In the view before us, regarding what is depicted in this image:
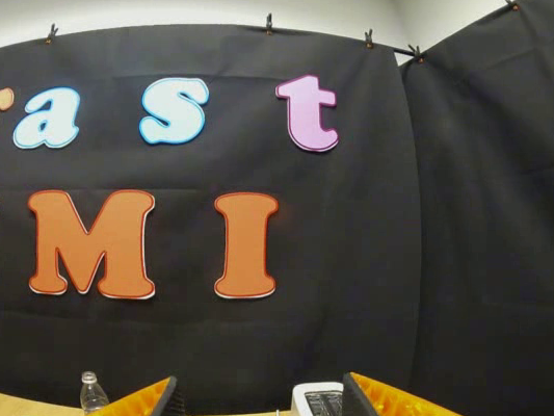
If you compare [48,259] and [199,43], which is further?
[199,43]

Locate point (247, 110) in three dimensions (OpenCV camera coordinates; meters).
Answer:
(-0.082, -0.330, 0.947)

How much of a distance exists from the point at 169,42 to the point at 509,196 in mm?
1157

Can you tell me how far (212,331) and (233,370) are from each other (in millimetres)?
145

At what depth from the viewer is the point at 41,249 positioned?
71.7 centimetres

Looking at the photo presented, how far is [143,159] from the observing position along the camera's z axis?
840 millimetres

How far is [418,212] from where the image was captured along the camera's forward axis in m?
1.03

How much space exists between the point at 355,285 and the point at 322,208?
0.27m

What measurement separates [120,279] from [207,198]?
336 millimetres

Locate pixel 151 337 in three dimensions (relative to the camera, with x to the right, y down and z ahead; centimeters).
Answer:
(-32.7, 38.0, 75.9)

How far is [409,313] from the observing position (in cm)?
95.7

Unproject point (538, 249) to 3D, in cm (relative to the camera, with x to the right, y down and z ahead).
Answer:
(67.0, 9.6, 64.0)

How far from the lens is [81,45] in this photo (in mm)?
859

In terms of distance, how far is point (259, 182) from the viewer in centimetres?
91.5

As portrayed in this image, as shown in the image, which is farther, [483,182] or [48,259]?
[483,182]

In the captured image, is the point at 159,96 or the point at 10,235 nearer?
the point at 10,235

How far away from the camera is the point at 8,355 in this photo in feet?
2.04

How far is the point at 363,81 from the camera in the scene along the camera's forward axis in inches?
43.16

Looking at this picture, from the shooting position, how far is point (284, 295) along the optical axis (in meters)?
0.87

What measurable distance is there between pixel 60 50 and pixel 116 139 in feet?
1.65

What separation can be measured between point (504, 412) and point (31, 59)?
75.43 inches
